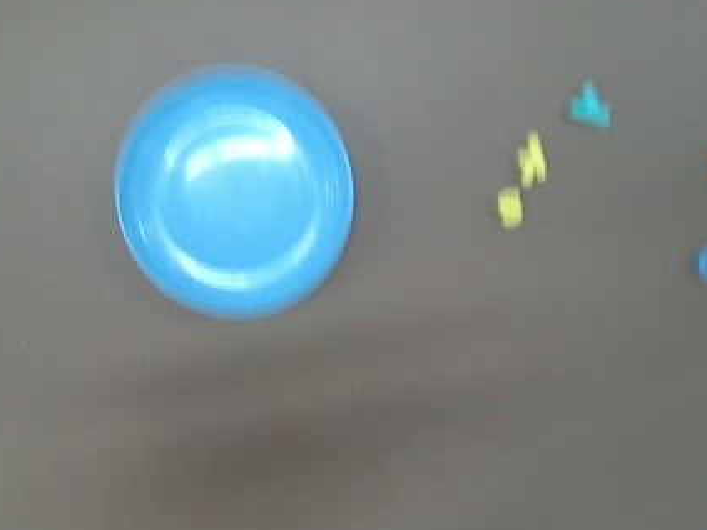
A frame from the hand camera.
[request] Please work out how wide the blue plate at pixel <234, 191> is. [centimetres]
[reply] 19.9 centimetres
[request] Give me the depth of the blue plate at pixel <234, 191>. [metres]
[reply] 0.554 metres
